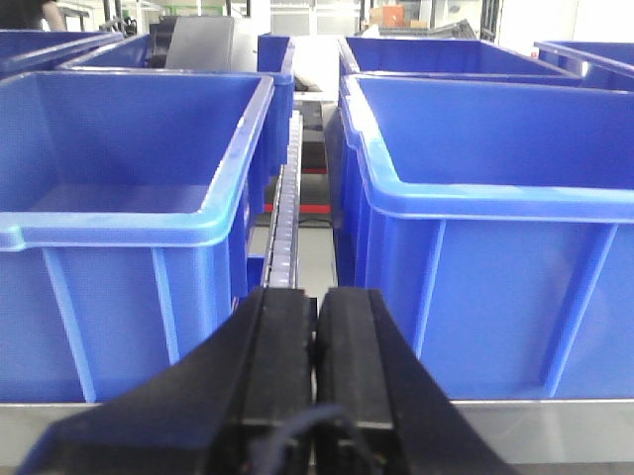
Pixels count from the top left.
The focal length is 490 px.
How long would a straight line from the surface at [237, 255] to the surface at [280, 338] be, in cm? Number only. 32.6
Are the camera and the surface at [560, 217] separated by more than 20 cm? (yes/no) yes
The surface at [280, 338] is how far from the camera, in cm? Number only. 9.4
Distance from camera: which is greater, the surface at [187, 148] or the surface at [387, 264]? surface at [187, 148]
Checking: how far is the surface at [237, 255] from my camera right now, in cm? Number only. 41.5
Camera distance of the surface at [103, 346], in cm? Number only. 33.4
Guess how far the surface at [510, 277] is from the lens. I need it in cm. Number only. 32.0
How far apart are the surface at [387, 264] and the surface at [510, 277] in real space, point to point, in cm? Number only. 8.0
